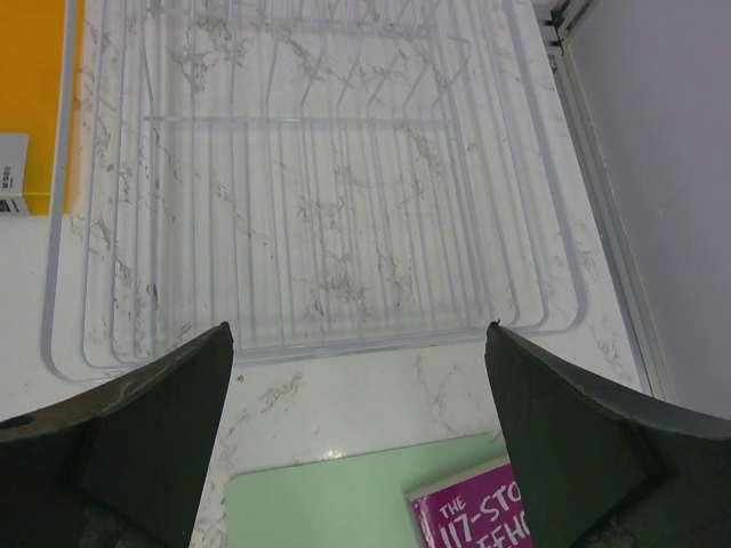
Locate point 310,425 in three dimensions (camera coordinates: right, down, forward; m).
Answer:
(-0.040, 0.113, 0.336)

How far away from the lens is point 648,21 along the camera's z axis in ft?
1.428

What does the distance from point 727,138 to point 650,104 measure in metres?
0.091

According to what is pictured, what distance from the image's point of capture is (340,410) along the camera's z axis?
1.125 ft

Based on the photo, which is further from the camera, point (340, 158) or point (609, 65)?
point (609, 65)

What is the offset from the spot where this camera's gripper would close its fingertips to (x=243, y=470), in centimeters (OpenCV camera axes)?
(-8.4, 12.0, 17.0)

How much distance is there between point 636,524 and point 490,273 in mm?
340

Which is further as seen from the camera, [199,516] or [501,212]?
[501,212]

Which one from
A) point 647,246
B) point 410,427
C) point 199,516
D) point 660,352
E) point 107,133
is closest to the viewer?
point 199,516

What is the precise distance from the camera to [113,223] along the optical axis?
35.0 centimetres

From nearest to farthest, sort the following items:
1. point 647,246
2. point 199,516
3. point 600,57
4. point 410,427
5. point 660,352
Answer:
point 199,516, point 410,427, point 660,352, point 647,246, point 600,57

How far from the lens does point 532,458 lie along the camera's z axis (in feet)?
0.355

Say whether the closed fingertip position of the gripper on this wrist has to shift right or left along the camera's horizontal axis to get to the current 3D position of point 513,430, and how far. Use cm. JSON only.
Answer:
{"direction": "right", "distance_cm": 4.3}

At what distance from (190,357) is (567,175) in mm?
431

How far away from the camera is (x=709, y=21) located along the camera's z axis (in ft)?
1.244

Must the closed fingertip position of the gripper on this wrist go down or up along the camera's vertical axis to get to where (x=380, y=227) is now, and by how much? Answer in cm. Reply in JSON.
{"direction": "up", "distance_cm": 6.2}

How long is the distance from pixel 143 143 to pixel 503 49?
0.375 meters

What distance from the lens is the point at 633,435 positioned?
0.067m

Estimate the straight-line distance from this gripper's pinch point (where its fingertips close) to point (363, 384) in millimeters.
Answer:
213

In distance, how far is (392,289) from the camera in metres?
0.378

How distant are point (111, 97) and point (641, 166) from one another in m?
0.514

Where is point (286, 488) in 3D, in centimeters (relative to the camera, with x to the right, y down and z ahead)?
(-5.6, 15.3, 32.0)

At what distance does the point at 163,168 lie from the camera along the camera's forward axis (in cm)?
37.1

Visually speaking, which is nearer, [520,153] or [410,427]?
[410,427]

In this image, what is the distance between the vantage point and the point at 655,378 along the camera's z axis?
1.372 ft

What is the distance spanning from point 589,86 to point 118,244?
522 millimetres

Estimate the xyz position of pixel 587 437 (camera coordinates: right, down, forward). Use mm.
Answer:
(41, 30, 81)
